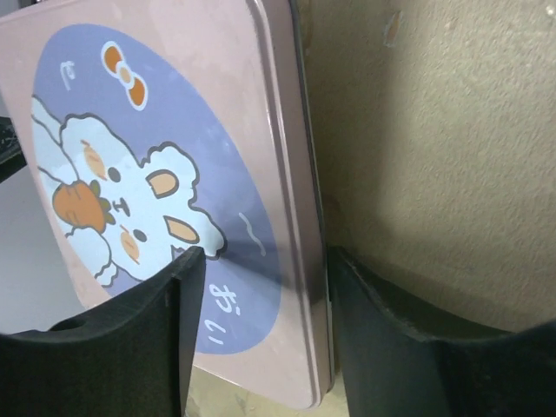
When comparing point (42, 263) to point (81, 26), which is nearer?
point (81, 26)

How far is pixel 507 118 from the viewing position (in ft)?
0.298

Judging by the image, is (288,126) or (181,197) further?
(181,197)

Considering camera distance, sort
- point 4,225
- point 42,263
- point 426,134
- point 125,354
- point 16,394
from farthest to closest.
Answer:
1. point 42,263
2. point 4,225
3. point 426,134
4. point 125,354
5. point 16,394

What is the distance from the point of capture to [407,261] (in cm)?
12.7

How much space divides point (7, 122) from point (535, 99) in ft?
0.883

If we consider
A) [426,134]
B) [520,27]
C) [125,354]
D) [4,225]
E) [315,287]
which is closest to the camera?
[125,354]

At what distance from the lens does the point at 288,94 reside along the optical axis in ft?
0.348

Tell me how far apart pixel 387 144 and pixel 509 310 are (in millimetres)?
59

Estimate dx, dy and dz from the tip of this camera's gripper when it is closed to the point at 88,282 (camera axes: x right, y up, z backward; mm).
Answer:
(-117, -30, -87)

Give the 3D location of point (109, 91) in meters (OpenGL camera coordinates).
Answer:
(-0.065, 0.045, -0.143)

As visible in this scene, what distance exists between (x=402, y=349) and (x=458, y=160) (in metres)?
0.061

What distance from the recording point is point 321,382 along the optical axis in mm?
151

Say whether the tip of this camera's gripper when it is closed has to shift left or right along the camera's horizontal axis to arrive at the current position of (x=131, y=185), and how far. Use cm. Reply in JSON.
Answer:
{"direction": "left", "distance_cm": 5.9}

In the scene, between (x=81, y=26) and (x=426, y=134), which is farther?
(x=81, y=26)

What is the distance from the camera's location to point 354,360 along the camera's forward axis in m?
0.098

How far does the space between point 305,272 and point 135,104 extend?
87 mm

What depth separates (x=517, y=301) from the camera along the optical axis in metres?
0.101

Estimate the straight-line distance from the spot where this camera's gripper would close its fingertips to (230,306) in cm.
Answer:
2.8

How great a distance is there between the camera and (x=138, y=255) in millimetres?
184

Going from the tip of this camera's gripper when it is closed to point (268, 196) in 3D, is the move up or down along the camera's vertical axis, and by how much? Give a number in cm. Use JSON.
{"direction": "up", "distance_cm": 2.1}

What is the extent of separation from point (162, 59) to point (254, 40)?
0.123 ft

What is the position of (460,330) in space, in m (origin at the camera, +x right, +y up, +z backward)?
(0.033, -0.022, -0.068)

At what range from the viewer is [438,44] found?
0.099 m

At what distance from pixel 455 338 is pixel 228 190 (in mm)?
85

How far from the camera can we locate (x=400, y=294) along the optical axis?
93 mm

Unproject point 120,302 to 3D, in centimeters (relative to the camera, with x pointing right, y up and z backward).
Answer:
(-3.7, -2.2, -8.7)
